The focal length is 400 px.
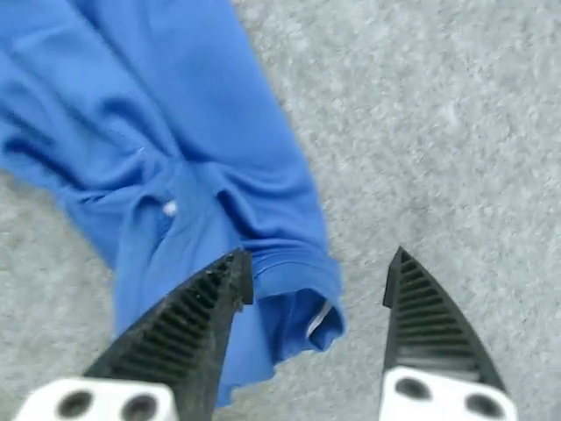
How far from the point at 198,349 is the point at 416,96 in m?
0.19

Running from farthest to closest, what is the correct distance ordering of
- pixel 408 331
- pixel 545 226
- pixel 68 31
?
pixel 545 226 > pixel 68 31 > pixel 408 331

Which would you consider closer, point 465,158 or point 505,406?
point 505,406

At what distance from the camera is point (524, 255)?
276 mm

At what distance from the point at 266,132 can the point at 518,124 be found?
165 millimetres

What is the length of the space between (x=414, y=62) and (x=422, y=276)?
0.15 metres

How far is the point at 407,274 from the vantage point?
11.5 centimetres

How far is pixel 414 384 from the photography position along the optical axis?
0.248 feet

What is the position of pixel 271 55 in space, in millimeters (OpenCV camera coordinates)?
(-2, -75, 200)

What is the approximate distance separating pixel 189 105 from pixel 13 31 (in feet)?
0.25

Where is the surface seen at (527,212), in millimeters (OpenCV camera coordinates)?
(169, 5, 268)

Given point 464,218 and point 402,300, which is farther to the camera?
point 464,218

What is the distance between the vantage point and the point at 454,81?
23.1cm

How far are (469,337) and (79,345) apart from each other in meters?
0.19

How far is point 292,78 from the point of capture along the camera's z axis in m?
0.21

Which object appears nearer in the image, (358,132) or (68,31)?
(68,31)

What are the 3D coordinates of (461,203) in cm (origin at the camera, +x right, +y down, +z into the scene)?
(11.7, -0.2, 25.2)

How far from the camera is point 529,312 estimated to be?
29.1cm

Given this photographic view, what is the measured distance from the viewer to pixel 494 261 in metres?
0.27

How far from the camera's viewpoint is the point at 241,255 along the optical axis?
12.8 cm

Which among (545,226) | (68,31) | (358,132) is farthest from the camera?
(545,226)

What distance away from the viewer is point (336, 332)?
8.49 inches

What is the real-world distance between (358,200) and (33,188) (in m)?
0.17
